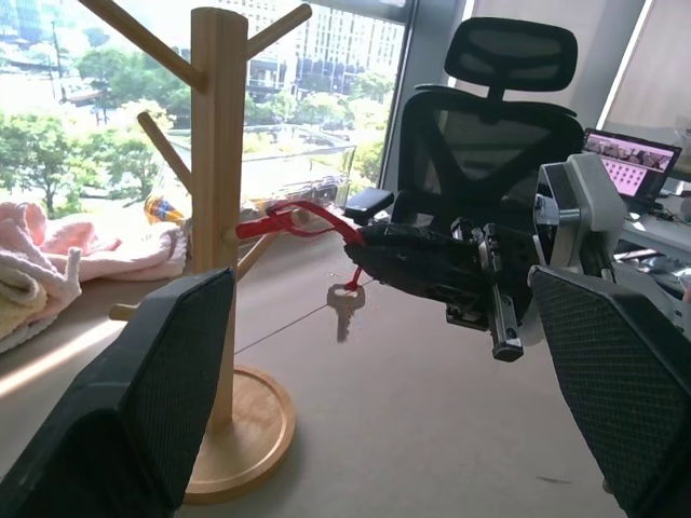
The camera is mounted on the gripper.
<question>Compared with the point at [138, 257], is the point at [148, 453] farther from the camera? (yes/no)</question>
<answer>no</answer>
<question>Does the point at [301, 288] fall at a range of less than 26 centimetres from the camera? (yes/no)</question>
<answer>no</answer>
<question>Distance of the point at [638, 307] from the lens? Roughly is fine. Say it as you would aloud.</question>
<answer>seven centimetres</answer>
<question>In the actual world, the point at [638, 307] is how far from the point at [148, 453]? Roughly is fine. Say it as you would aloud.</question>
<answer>eight centimetres</answer>
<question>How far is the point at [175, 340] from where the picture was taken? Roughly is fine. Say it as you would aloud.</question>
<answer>seven centimetres</answer>
